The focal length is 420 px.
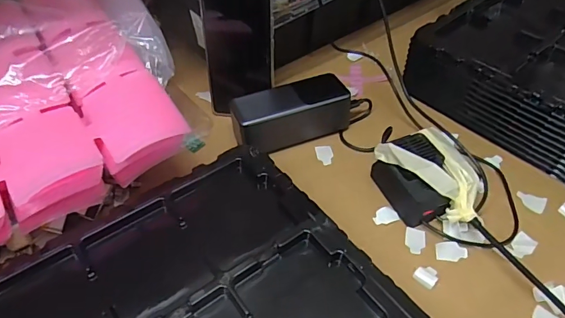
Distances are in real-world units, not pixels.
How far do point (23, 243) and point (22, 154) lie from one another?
0.083m

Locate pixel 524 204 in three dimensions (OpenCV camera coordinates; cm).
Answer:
(24.2, 4.5, 42.1)

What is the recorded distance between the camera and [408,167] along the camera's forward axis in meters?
0.385

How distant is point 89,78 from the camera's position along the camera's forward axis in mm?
413

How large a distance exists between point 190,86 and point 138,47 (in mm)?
124

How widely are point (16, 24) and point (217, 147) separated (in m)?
0.255

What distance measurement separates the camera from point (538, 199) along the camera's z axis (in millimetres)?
419

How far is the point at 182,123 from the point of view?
39.4 cm

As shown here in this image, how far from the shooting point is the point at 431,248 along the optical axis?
392 millimetres

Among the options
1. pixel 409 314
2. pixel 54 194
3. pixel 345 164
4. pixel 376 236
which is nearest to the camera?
pixel 409 314

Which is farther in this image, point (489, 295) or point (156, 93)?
point (156, 93)

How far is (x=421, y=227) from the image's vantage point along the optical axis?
0.409 m

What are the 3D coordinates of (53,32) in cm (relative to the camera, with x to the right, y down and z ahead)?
(-24.9, -13.8, 46.0)

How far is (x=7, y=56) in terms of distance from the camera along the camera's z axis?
0.439m

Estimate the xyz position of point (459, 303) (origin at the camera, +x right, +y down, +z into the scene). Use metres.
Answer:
(0.148, 0.121, 0.354)

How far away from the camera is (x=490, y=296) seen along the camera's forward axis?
35.9cm

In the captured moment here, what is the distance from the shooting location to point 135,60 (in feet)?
1.391

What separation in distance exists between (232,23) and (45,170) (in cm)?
31.9

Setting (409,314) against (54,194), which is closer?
(409,314)

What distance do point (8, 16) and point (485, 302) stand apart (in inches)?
22.20

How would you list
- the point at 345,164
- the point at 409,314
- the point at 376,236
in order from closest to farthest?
the point at 409,314
the point at 376,236
the point at 345,164

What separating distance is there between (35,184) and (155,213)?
0.099 metres

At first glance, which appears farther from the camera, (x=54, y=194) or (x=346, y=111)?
(x=346, y=111)
